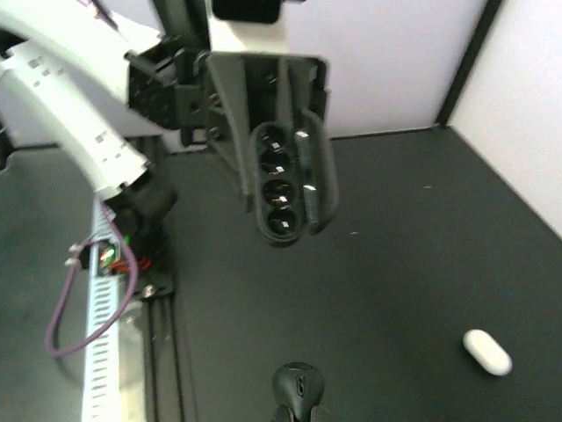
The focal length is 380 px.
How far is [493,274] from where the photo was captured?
2.105 feet

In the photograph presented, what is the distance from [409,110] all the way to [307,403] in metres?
0.995

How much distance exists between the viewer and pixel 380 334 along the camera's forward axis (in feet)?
1.802

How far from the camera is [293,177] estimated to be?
0.638 ft

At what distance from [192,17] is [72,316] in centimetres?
44.1

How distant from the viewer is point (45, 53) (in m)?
0.451

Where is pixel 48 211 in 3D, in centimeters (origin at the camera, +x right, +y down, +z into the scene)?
(-39.8, 0.1, 66.0)

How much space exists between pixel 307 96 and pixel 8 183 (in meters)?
0.695

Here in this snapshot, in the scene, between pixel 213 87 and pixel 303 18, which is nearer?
pixel 213 87

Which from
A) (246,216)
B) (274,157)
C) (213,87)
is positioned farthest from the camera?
(246,216)

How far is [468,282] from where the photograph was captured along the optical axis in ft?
2.059

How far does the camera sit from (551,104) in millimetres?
723

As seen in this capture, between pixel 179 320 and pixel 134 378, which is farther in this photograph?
pixel 179 320

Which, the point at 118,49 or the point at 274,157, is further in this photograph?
the point at 118,49

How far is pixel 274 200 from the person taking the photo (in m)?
0.191

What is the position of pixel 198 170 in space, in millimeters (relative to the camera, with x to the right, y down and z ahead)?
(-166, -82, 771)

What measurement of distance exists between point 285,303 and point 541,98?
0.655m

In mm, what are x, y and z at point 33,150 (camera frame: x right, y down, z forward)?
(-492, -120, 767)

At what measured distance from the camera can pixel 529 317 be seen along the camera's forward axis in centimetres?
58.7

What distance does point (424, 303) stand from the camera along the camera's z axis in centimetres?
59.2

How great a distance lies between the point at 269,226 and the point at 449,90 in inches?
37.57

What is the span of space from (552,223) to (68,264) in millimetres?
899

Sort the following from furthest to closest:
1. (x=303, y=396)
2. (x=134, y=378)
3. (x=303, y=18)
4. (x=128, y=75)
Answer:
1. (x=303, y=18)
2. (x=134, y=378)
3. (x=128, y=75)
4. (x=303, y=396)
